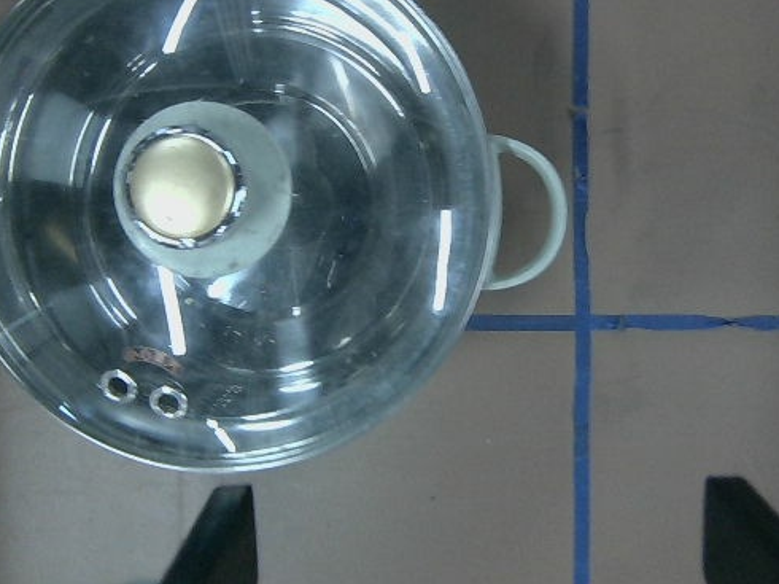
1. How would you describe where the lid is, relative to the fingers, on all three gripper axes?
1) left: 0.084 m; down: 0.059 m; forward: 0.116 m
2) left: 0.084 m; up: 0.059 m; forward: 0.116 m
3) right: 0.084 m; down: 0.059 m; forward: 0.116 m
4) right: 0.084 m; up: 0.059 m; forward: 0.116 m
2)
